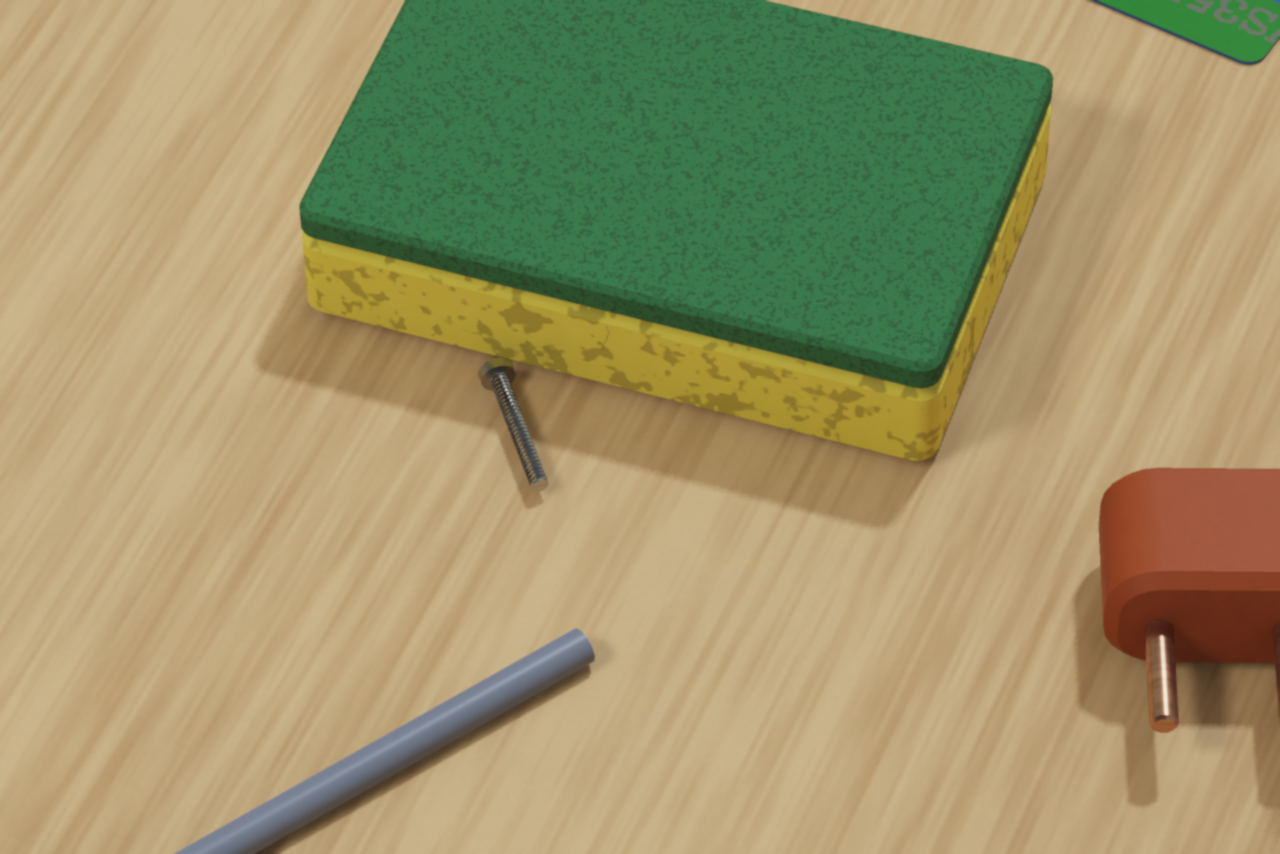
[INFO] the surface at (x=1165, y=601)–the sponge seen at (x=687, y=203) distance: 10.2 cm
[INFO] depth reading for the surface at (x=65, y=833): 73.0 cm
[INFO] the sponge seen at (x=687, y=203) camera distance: 77.5 cm
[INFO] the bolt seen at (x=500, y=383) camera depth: 77.9 cm
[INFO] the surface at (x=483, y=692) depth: 73.8 cm
